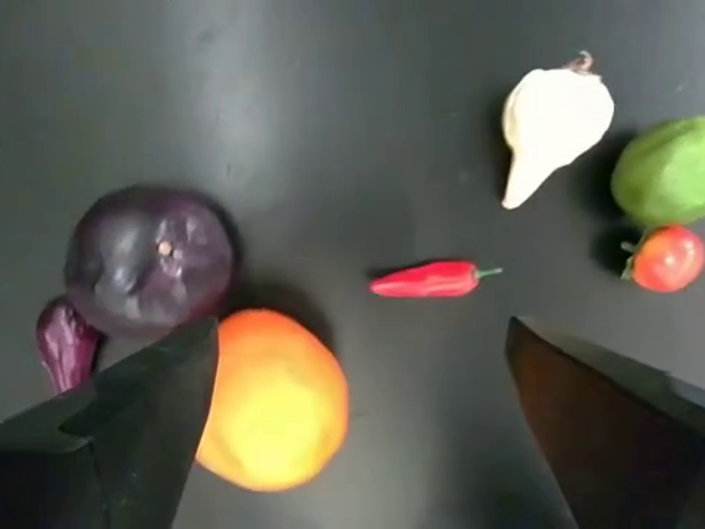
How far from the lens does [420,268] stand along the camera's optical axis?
0.23m

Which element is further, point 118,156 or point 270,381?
point 118,156

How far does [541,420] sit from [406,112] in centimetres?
17.5

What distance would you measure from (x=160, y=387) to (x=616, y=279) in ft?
0.81

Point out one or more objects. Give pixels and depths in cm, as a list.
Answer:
- green lime-like fruit [679, 169]: 21.0 cm
- orange [272, 400]: 18.1 cm
- white garlic bulb [550, 125]: 20.7 cm
- tiny red chilli [432, 278]: 23.1 cm
- little red tomato [667, 257]: 22.5 cm
- round dark purple vegetable [150, 265]: 18.4 cm

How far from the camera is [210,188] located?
23.1 centimetres

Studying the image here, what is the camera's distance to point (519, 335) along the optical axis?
104 millimetres

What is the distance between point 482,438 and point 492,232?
110 millimetres

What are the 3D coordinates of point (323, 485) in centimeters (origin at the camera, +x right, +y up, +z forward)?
(-1.5, -11.8, 25.4)

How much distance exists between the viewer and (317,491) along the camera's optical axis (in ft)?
0.83

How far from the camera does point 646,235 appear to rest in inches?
9.09

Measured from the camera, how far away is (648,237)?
229 mm

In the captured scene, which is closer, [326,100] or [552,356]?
[552,356]

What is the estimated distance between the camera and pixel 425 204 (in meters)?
0.24

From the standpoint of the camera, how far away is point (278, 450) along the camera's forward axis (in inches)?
7.01

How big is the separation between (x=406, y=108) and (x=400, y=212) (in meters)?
0.05

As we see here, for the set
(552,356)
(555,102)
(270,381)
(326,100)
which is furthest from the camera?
(326,100)

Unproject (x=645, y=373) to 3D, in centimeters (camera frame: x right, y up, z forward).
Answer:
(4.7, -1.8, 7.9)
